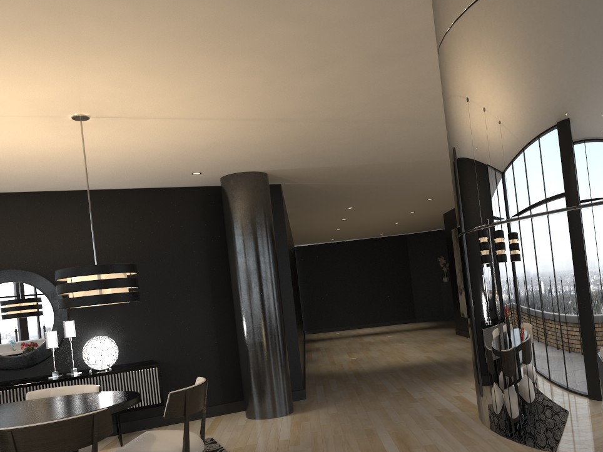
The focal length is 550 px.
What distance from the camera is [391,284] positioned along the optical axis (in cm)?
1687

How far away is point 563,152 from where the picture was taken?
1.30 metres

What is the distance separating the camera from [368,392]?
673 cm

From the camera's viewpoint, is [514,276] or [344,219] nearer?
[514,276]

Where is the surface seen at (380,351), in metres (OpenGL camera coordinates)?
(1.57, -2.47, -10.76)

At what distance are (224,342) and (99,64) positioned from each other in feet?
13.2

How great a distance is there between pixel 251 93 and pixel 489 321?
2751mm

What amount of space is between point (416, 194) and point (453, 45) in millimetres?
7679

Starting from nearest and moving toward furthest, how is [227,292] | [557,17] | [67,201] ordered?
[557,17]
[67,201]
[227,292]

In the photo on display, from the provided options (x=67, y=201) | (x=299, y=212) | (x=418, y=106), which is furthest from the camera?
(x=299, y=212)

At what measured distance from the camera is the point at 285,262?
6.94 m

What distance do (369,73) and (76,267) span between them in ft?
7.55

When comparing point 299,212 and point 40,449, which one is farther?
point 299,212

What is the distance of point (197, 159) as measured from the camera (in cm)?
545

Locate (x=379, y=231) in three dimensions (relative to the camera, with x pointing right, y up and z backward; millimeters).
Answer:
(2131, -163, -15186)

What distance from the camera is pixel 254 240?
6.11 meters

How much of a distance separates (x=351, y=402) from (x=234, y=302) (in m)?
1.79

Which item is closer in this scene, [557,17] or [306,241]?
[557,17]

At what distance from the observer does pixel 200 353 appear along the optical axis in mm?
6365

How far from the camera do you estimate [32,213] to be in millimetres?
5943

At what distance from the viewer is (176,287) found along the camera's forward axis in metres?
6.38

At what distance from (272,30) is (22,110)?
1.84 m

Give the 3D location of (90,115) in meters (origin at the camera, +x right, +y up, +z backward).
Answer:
(-1.47, 0.76, -3.95)
